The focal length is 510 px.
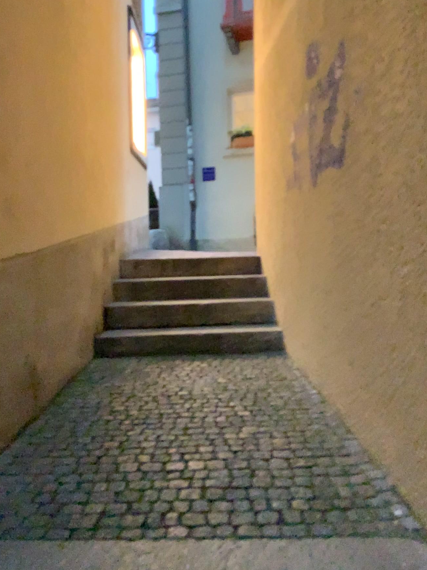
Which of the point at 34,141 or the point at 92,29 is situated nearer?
the point at 34,141

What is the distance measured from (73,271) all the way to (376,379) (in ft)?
7.19

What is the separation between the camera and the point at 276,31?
319 centimetres

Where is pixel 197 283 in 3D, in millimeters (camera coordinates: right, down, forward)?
(-132, -10, 4339)

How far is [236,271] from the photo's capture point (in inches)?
173

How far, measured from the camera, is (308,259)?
252cm

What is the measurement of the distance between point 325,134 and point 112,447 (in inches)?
61.0

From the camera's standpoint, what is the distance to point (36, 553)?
1.37 m

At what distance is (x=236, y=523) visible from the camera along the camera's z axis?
1507mm

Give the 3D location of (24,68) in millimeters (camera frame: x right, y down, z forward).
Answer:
(-866, -990, 2322)

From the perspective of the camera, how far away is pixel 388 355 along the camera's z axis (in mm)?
1541

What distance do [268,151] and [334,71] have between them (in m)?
1.46

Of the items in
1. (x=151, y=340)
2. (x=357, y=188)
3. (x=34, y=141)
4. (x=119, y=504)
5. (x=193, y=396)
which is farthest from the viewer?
(x=151, y=340)

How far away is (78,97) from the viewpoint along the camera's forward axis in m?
3.35

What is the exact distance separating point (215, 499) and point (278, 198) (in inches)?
79.1

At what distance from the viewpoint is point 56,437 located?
2.13m

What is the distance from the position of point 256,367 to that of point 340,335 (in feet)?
4.01

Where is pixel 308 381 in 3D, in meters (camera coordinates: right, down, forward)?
(0.51, 0.52, 2.79)

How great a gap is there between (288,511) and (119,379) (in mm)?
1649

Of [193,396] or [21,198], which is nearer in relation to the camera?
[21,198]

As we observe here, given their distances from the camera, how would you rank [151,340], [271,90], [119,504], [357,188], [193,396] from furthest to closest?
[151,340], [271,90], [193,396], [357,188], [119,504]

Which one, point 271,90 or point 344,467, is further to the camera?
point 271,90

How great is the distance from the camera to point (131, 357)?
11.4 ft
